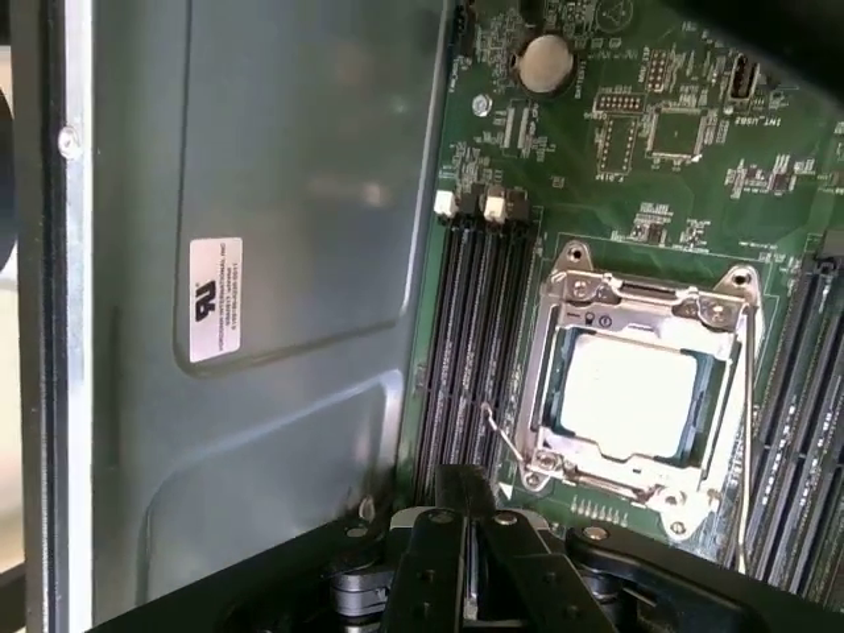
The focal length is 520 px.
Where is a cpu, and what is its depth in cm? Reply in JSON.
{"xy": [625, 389], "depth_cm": 18.7}
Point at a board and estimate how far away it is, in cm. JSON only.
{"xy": [633, 170], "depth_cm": 18.4}
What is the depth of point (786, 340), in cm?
16.9
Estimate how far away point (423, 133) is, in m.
0.207
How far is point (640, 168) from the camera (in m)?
0.183
